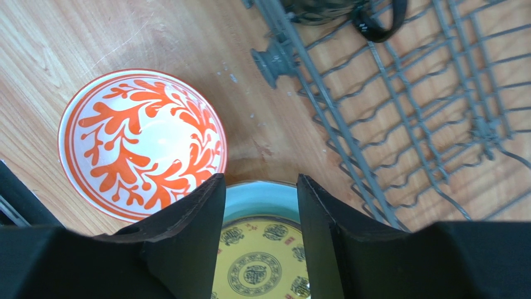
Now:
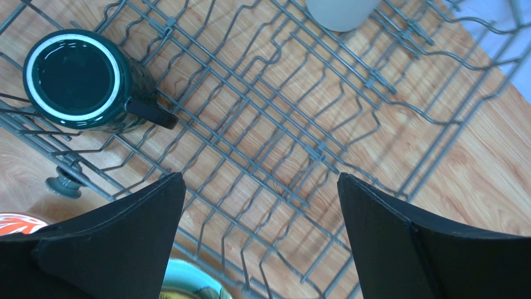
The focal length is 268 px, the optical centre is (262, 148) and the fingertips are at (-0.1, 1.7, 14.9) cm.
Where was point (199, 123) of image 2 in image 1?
[385, 46]
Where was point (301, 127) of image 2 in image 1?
[483, 93]
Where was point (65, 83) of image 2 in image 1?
out of view
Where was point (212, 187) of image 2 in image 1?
[361, 128]
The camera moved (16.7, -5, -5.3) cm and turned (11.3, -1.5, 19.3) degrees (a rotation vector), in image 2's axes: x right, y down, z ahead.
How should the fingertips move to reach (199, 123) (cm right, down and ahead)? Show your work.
Match in image 1: (385, 46)
Lens distortion: small
Without the rotation = (385, 46) rotated by (-11.3, 1.5, -19.3) degrees = (355, 68)
Disparity in x = 355 - 199 = 156 px
Pixels from centre = 355 - 262 = 93 px
Depth = (focal length · move right - pixels from centre · move ahead) / disparity = (268 · 16.7 - 93 · (-5.3)) / 156 = (4475.6 - (-492.9)) / 156 = 4968.5 / 156 = 31.8 cm
Right of the camera = (x - centre x) · depth / focal length = (199 - 262) · 31.8 / 268 = -7.5 cm
Down from the camera = (y - centre y) · depth / focal length = (123 - 148) · 31.8 / 268 = -3.0 cm
From the fingertips = (right, down, depth) - fingertips = (-7.5, -3.0, 31.8) - (-0.1, 1.7, 14.9) = (-7.4, -4.7, 16.9) cm
Between the fingers? no
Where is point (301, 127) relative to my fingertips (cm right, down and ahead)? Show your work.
Match in image 1: (483, 93)
Lens distortion: small
Without the rotation = (483, 93) rotated by (-11.3, 1.5, -19.3) degrees = (463, 76)
Disparity in x = 463 - 301 = 162 px
Pixels from centre = 463 - 262 = 201 px
Depth = (focal length · move right - pixels from centre · move ahead) / disparity = (268 · 16.7 - 201 · (-5.3)) / 162 = (4475.6 - (-1065.3)) / 162 = 5540.9 / 162 = 34.2 cm
Right of the camera = (x - centre x) · depth / focal length = (301 - 262) · 34.2 / 268 = 5.0 cm
Down from the camera = (y - centre y) · depth / focal length = (127 - 148) · 34.2 / 268 = -2.7 cm
From the fingertips = (right, down, depth) - fingertips = (5.0, -2.7, 34.2) - (-0.1, 1.7, 14.9) = (5.1, -4.4, 19.3) cm
Between the fingers? no
